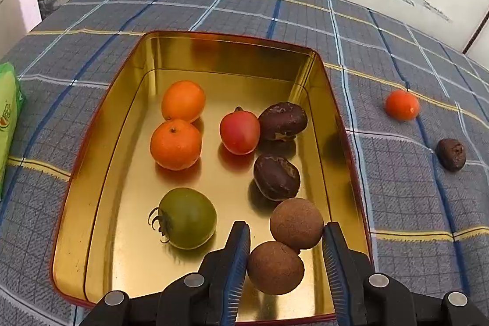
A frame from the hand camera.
(1) With left and right reversed by mistake, which of the brown round fruit seen at [275, 266] or the orange seen at [185, 98] would be picked as 'the one on the left'?
Solution: the brown round fruit
(2) If I crop a thin strip at a time from the right side, which of the orange seen at [185, 98] or the brown round fruit seen at [275, 266] stays in the picture longer?
Solution: the orange
(3) With view-space z negative in front of the camera, would the brown round fruit seen at [275, 266] or the red tomato seen at [238, 126] have a z of greater magnitude? Answer the brown round fruit seen at [275, 266] or the red tomato seen at [238, 126].
Solution: the red tomato
